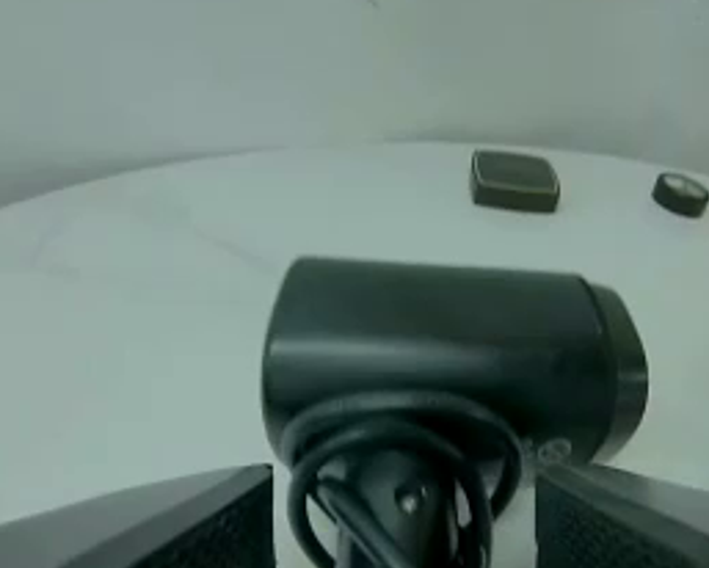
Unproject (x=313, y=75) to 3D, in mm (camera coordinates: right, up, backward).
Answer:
(-38, 172, -324)

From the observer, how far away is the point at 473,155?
1.023ft

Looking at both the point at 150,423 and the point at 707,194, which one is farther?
the point at 707,194

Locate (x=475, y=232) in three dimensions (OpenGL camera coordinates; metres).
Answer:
(0.081, 0.034, -0.268)

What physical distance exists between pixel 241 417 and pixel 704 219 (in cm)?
37.4

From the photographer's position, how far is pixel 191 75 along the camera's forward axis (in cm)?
30.9

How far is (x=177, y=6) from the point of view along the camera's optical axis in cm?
27.4

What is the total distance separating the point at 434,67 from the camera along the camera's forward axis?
1.084ft

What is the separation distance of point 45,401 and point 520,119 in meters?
0.424

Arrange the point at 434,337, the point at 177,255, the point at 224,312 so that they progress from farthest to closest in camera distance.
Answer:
the point at 177,255
the point at 224,312
the point at 434,337

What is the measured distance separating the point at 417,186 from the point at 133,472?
257mm

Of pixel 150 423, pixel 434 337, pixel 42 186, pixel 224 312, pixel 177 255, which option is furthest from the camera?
pixel 42 186

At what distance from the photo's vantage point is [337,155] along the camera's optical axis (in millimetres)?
347

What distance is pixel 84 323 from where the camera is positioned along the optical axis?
223mm

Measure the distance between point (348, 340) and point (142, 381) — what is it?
0.438ft

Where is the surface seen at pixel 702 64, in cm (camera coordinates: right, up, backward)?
(38.2, 24.8, -33.3)

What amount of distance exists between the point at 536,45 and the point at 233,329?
13.80 inches

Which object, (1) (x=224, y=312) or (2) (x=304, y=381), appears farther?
(1) (x=224, y=312)

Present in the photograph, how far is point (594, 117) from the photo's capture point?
369 millimetres

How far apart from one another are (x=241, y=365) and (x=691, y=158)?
0.551 meters

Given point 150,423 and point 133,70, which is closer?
point 150,423

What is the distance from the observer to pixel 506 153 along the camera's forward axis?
310mm

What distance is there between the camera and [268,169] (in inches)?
13.06
